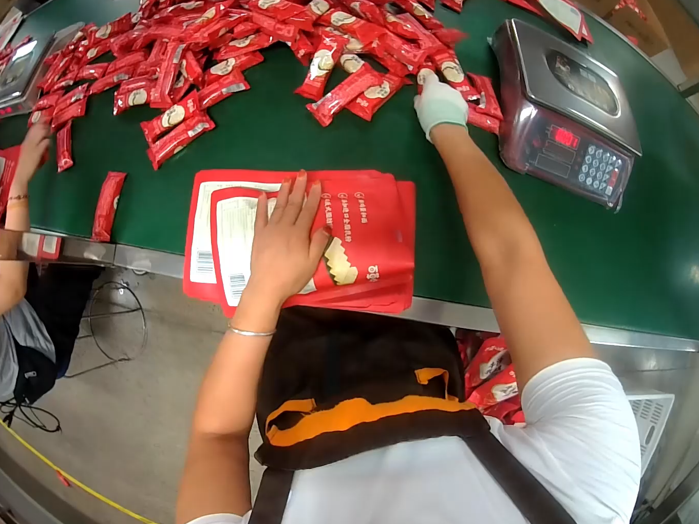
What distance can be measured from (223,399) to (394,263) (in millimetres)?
278

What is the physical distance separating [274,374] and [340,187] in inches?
13.48

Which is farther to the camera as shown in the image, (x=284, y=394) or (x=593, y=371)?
(x=284, y=394)

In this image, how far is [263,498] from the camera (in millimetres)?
201

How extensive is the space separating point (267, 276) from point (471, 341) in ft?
1.64

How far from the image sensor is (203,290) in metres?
0.46

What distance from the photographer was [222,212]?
443 mm

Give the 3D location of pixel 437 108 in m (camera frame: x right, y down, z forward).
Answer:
(0.138, -0.240, 0.437)

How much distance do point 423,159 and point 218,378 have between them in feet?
1.50

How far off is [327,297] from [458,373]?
0.979ft

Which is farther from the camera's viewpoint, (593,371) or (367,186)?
(367,186)

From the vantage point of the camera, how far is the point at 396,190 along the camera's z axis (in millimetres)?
468

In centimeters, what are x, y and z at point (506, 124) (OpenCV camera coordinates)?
(28.1, -24.7, 47.6)

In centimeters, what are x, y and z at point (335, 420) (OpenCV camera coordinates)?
(-1.3, 15.5, 28.1)

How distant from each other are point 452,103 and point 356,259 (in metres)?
0.29

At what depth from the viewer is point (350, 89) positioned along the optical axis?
473mm

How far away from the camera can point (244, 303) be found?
0.38 meters

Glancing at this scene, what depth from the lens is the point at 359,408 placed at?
11.26 inches

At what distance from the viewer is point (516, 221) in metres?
0.32

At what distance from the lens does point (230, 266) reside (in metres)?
0.44
